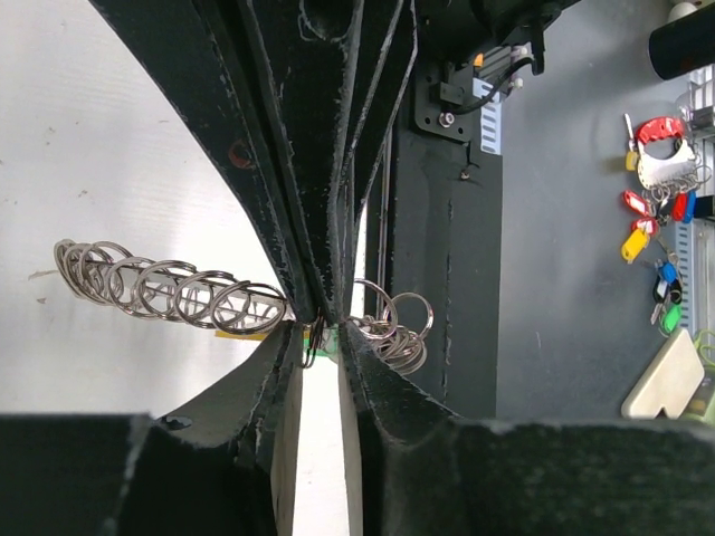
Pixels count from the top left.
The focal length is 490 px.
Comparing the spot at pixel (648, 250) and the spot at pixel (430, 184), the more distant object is the spot at pixel (648, 250).
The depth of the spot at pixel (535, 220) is 21 inches.
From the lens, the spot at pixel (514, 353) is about 19 inches away.
